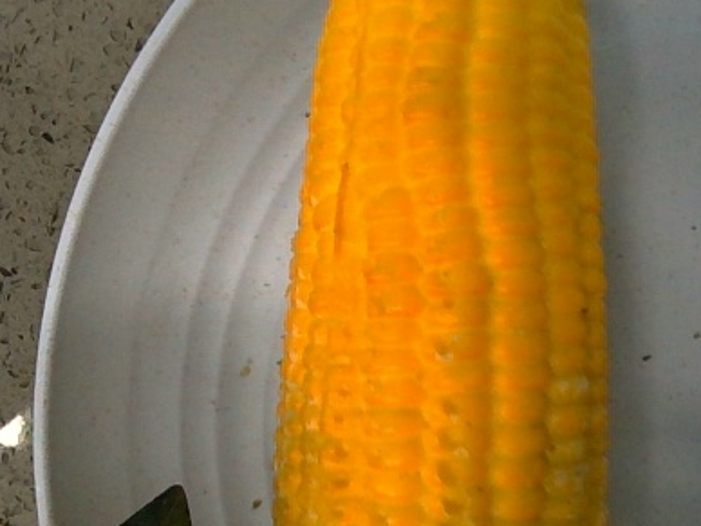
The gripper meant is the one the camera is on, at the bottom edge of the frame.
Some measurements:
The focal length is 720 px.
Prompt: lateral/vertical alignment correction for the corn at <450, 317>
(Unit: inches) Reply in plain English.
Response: You point straight at the corn at <450, 317> after moving 0.1 inches to the left and 1.2 inches up.

